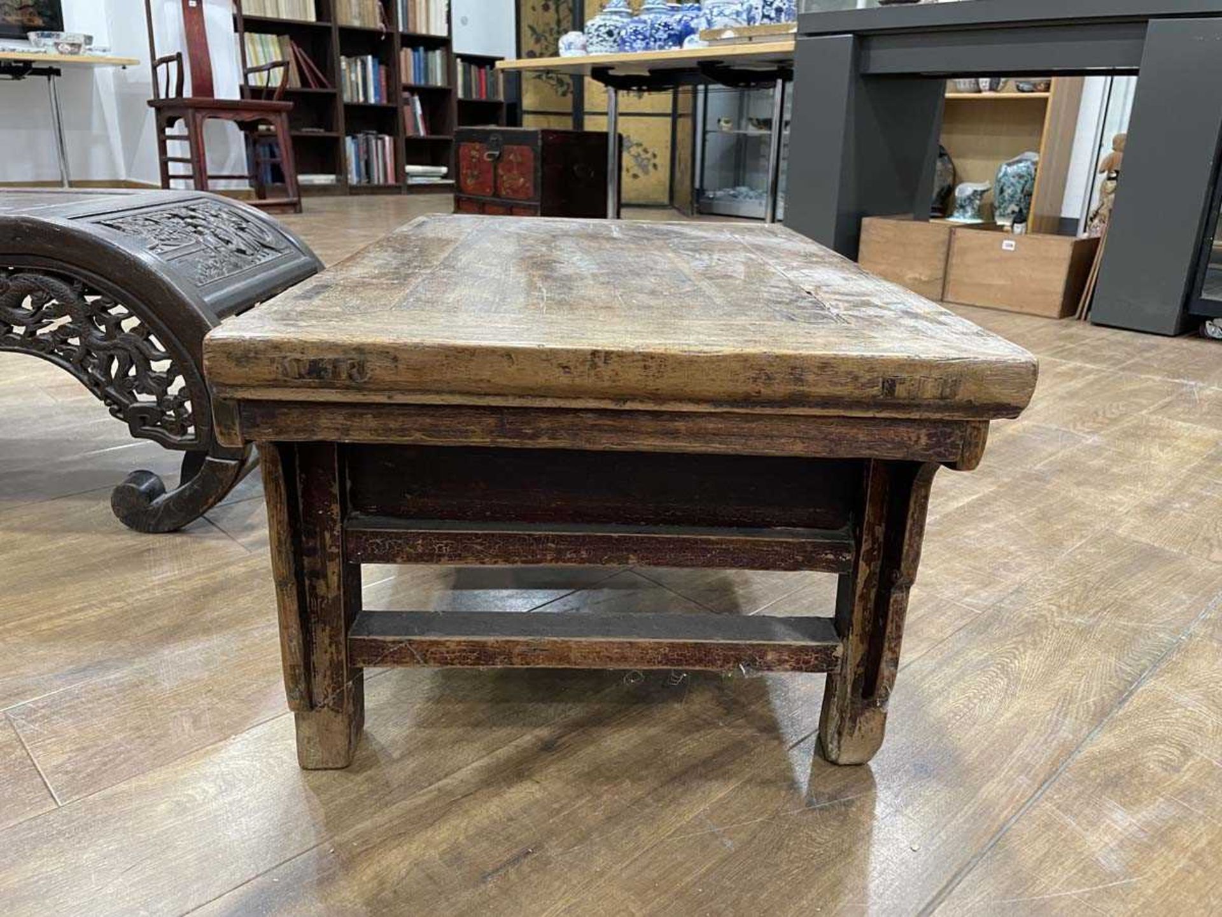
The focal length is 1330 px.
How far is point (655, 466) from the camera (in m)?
2.063
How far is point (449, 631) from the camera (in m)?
2.090
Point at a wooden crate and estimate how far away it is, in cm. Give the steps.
Pixel: (1018, 270)
Opposite edges: (947, 267), (1088, 274)
Apparent size = sqrt((1088 - 947)^2 + (274 - 267)^2) = 141 px
Physical size: about 45.0 cm
Distance from the camera = focal length * physical size / apparent size = 1330 * 45.0 / 141 = 424.5 cm
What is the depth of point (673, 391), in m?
1.921
